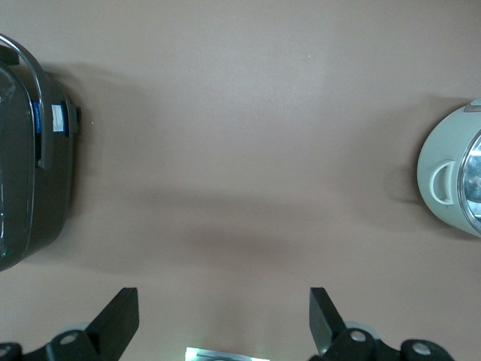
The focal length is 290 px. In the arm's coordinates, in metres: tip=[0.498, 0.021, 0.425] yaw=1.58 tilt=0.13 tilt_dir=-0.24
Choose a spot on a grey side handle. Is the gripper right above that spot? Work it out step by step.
Grey side handle: pixel (46, 161)
Going straight down, the gripper lands at: (244, 169)
Gap right in the picture ≈ -0.307 m
Gap up in the picture ≈ 0.040 m
Picture right, in the arm's axes = (cos(yaw), sin(yaw)) = (cos(1.58), sin(1.58)) = (-0.009, 1.000)
Picture up, in the arm's axes = (-sin(yaw), cos(yaw)) = (-1.000, -0.009)
Move = gap right × picture right + gap up × picture up = -0.307 × (-0.009, 1.000) + 0.040 × (-1.000, -0.009) = (-0.037, -0.307) m
New position = tip + move = (0.498, 0.021) + (-0.037, -0.307) = (0.461, -0.286) m
Distance to move = √((-0.037)² + (-0.307)²) = 0.309 m
Lined up (within 0.02 m)? 0.309 ≥ 0.02, so no
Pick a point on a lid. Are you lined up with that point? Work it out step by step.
Lid: pixel (17, 154)
Going straight down, the gripper lands at: (244, 169)
Gap right in the picture ≈ -0.329 m
Gap up in the picture ≈ 0.053 m
Picture right, in the arm's axes = (cos(yaw), sin(yaw)) = (cos(1.58), sin(1.58)) = (-0.009, 1.000)
Picture up, in the arm's axes = (-sin(yaw), cos(yaw)) = (-1.000, -0.009)
Move = gap right × picture right + gap up × picture up = -0.329 × (-0.009, 1.000) + 0.053 × (-1.000, -0.009) = (-0.050, -0.329) m
New position = tip + move = (0.498, 0.021) + (-0.050, -0.329) = (0.448, -0.308) m
Distance to move = √((-0.050)² + (-0.329)²) = 0.333 m
Lined up (within 0.02 m)? 0.333 ≥ 0.02, so no
